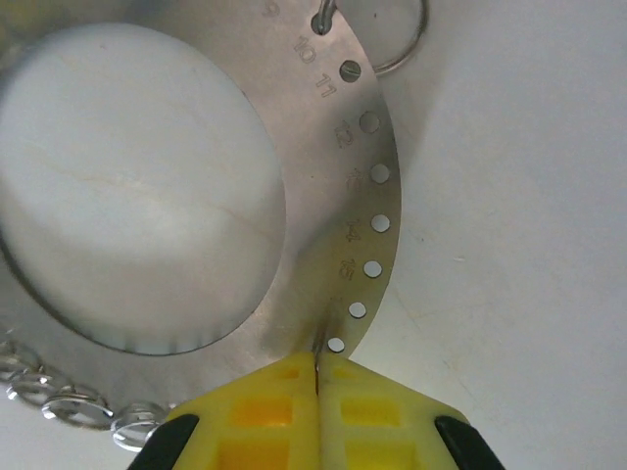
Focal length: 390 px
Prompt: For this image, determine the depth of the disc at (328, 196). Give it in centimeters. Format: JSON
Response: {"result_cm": 9.5}

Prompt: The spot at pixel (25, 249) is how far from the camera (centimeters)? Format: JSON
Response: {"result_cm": 11.1}

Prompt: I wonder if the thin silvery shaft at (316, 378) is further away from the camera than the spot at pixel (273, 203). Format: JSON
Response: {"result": false}

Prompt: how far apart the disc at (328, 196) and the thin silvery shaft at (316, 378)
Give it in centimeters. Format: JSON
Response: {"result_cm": 4.2}

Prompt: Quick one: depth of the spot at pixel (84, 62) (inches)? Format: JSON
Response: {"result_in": 3.7}

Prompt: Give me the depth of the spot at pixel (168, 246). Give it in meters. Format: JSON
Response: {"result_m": 0.106}

